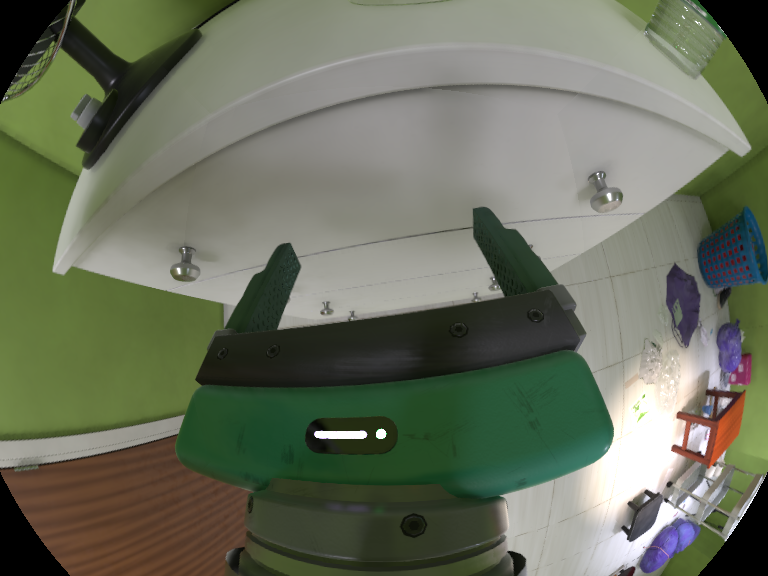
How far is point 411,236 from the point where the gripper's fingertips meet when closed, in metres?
0.132

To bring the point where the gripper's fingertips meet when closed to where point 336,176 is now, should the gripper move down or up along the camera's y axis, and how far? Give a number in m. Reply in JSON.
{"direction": "up", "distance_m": 0.043}

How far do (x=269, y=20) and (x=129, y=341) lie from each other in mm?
1006

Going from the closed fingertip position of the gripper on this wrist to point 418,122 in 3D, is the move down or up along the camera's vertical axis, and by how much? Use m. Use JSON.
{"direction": "up", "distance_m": 0.057}

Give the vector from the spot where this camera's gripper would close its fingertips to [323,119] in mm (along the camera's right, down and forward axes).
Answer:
(-28, -53, -45)

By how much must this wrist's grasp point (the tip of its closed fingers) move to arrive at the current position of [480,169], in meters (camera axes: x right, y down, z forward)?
(0.070, -0.054, 0.010)

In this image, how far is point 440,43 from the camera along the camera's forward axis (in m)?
0.061

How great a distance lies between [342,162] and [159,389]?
1069 millimetres

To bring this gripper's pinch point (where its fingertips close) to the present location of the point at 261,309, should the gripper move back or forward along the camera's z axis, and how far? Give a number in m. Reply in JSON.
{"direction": "back", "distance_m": 0.040}

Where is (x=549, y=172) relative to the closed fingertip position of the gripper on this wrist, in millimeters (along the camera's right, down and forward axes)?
(133, -62, 10)

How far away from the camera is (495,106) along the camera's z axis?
0.101 metres

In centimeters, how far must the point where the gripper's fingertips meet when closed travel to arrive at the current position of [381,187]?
4.9

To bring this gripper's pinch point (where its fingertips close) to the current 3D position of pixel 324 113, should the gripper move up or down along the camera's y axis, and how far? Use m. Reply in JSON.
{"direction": "up", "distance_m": 0.054}

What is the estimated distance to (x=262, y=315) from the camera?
0.111 meters

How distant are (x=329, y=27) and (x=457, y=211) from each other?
18.4 cm

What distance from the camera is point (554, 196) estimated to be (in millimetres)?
198

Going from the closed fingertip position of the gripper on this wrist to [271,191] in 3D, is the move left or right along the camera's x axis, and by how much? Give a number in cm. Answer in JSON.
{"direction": "left", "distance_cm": 7.6}

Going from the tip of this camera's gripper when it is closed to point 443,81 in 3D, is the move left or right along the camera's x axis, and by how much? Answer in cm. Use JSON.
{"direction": "right", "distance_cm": 2.6}

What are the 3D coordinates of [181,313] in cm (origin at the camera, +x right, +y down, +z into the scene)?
(-86.1, 10.8, 85.1)

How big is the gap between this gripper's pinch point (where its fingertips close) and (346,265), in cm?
20.3
